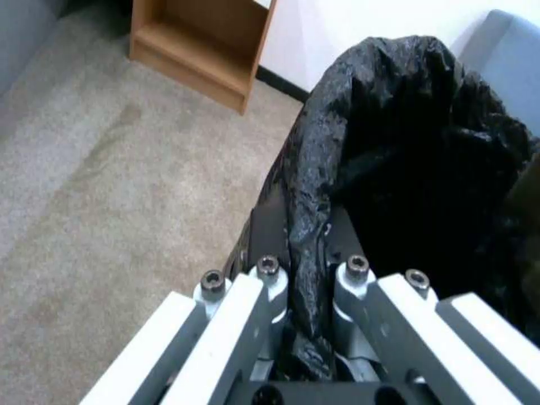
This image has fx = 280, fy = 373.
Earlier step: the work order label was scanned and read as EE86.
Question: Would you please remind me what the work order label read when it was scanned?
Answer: The work order label read EE86.

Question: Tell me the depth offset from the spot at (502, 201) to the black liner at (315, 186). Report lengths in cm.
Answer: -8.9

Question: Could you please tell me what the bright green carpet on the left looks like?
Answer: The carpet is actually beige rather than bright green, and it looks slightly mottled.

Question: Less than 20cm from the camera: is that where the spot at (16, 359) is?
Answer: nope

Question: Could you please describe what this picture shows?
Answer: A two-fingered gripper is holding the edge of a black plastic bag that appears to line an open bin, with beige carpet and a wooden piece of furniture in the background.

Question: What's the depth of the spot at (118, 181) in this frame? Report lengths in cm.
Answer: 57.7

